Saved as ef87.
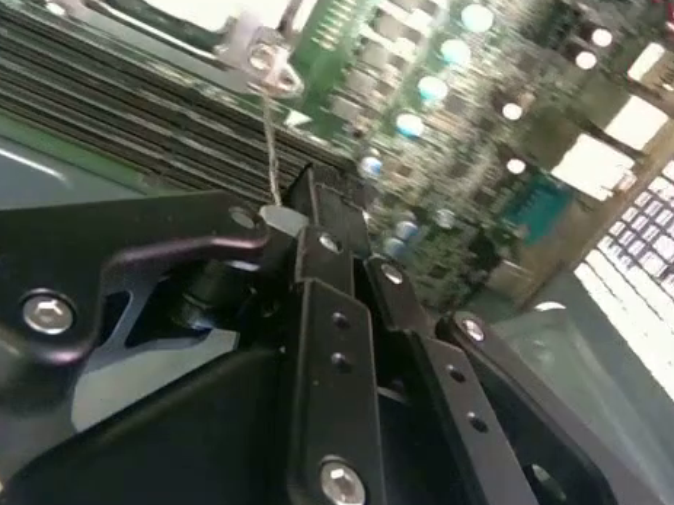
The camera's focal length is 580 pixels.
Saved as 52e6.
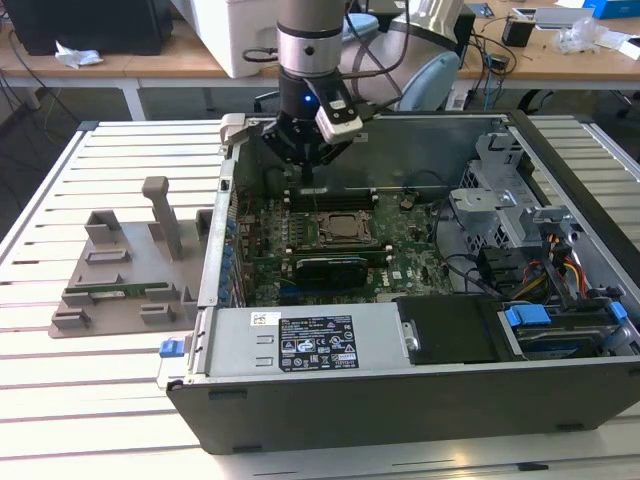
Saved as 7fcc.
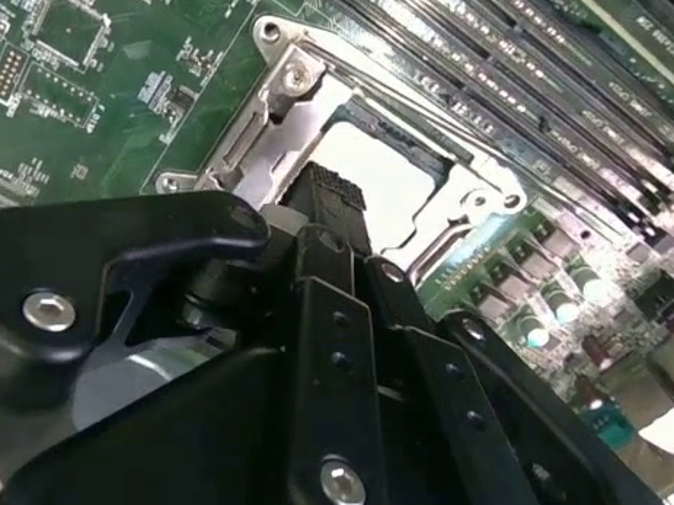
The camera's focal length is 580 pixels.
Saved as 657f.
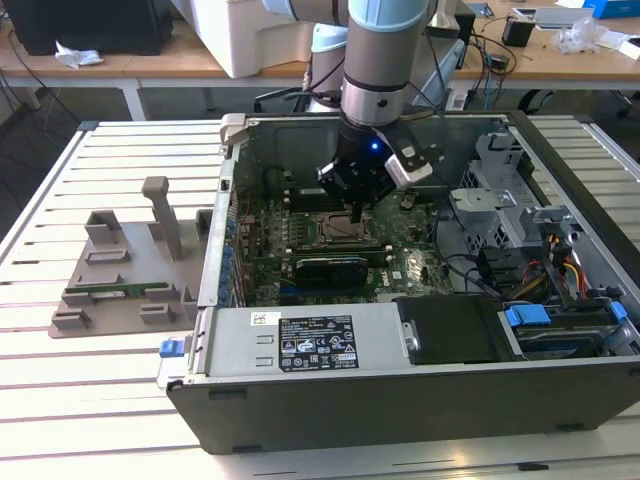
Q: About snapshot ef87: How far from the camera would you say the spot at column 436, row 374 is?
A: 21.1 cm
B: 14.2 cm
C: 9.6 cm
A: C
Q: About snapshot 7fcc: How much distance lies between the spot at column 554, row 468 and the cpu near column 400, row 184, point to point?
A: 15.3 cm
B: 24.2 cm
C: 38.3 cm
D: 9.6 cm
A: D
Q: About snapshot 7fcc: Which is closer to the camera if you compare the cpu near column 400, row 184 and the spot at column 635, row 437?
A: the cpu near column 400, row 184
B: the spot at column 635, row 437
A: A
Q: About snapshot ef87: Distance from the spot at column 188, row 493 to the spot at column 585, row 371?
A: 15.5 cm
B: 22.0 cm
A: A
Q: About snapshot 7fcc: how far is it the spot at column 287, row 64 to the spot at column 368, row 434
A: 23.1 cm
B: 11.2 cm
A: B
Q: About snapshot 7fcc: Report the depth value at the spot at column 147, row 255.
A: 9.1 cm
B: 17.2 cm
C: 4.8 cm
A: A
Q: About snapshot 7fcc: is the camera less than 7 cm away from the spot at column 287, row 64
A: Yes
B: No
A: B
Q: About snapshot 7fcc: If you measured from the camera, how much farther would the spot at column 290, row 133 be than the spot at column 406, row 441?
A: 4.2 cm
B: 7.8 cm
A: B
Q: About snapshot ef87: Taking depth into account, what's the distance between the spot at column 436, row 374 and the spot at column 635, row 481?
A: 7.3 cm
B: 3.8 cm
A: B
